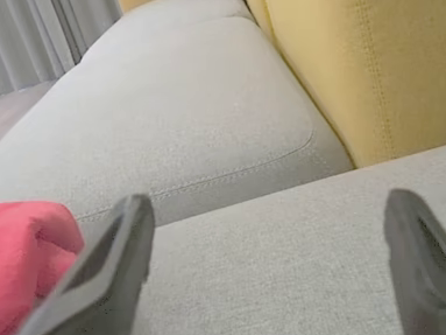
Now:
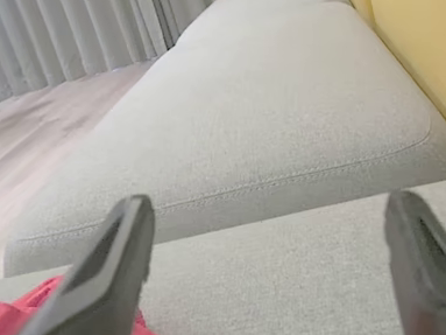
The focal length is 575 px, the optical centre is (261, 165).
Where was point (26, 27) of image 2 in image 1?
out of view
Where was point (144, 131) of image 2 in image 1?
[41, 150]
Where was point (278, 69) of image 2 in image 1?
[175, 84]
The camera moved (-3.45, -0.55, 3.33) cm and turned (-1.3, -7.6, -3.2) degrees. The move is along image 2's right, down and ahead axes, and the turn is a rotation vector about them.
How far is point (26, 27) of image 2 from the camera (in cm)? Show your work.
In image 1: out of view, so can't triangulate
Estimated depth ≈ 379.6 cm
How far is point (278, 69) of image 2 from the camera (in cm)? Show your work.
In image 1: (175, 84)
Lens distortion: small
With the camera's turn undone = (175, 84) rotated by (1.3, 7.6, 3.2) degrees = (257, 69)
Parallax in x = 257 − 278 = -21 px
Pixels from centre = 257 − 261 = -4 px
Depth = (focal length × move right − pixels from centre × move ahead) ÷ parallax = (575 × (-3.45) − (-4) × 3.33) ÷ (-21) = (-1983.75 − (-13.32)) ÷ (-21) = -1970.43 ÷ (-21) = 93.8 cm
